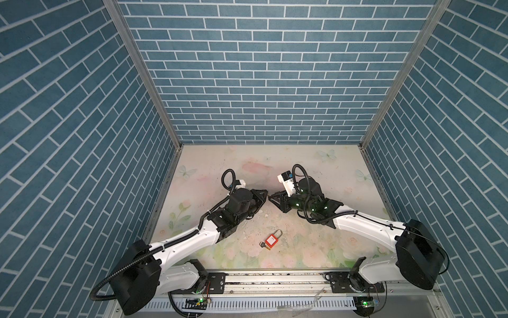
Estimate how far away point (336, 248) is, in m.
0.842
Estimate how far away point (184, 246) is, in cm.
48.2
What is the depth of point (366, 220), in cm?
52.7
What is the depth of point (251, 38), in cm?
80.5
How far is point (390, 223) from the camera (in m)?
0.489
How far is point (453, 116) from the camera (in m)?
0.681
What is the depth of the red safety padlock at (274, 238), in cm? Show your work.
True span ≈ 9.4 cm
Endpoints: (266, 245), (281, 230)
Span in the image = √((281 − 266)² + (245 − 230)²) = 21 px
Focal length ≈ 190 px
Distance = focal length × true span ÷ span in the image = 190 × 9.4 ÷ 21 = 85.0 cm
